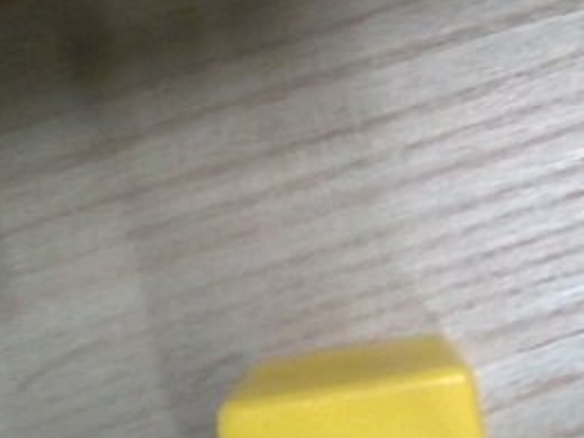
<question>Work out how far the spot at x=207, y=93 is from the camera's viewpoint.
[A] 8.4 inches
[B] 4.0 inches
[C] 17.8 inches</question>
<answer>A</answer>
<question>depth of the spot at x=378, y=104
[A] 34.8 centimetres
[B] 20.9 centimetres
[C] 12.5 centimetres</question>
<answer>B</answer>
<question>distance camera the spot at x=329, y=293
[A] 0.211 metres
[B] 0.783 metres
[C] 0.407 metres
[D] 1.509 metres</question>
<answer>A</answer>
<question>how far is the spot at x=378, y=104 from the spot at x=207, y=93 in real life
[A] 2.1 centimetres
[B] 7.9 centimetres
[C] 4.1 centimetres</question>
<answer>C</answer>
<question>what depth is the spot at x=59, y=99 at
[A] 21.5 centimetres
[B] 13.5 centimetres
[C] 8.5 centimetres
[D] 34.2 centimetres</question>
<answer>A</answer>
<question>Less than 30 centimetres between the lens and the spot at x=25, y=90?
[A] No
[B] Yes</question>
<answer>B</answer>
